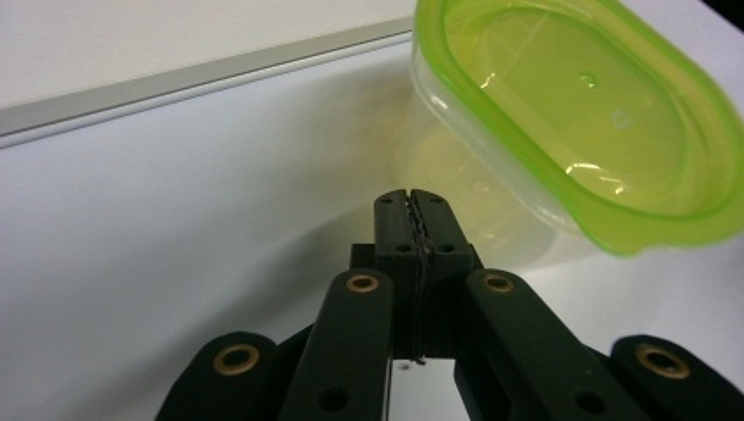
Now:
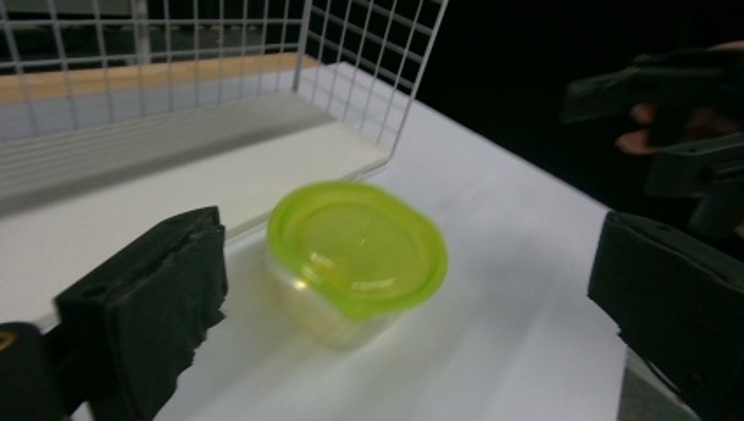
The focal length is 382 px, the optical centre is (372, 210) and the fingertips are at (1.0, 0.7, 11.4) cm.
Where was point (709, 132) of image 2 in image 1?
out of view
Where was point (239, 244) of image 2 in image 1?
[329, 69]
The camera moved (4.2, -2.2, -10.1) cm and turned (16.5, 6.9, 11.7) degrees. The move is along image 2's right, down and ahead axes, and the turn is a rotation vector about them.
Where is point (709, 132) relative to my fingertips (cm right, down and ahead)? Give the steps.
Match in image 1: out of view, so can't triangulate
Estimated depth ≈ 23.2 cm
Right of the camera ≈ 20.7 cm
Down from the camera ≈ -4.8 cm
From the fingertips = (right, down, depth) − fingertips = (20.7, -4.8, 23.2) − (1.0, 0.7, 11.4) = (19.7, -5.5, 11.8) cm
Between the fingers? no
